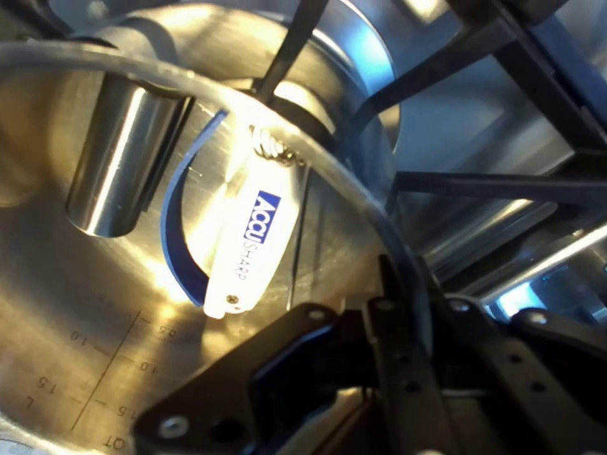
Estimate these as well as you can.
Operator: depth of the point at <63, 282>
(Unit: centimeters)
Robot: 22.0 cm or so.
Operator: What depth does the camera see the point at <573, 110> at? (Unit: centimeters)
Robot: 21.2 cm, roughly.
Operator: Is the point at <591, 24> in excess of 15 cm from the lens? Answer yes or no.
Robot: Yes
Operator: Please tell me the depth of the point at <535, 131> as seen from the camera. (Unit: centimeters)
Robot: Estimated at 25.8 cm.
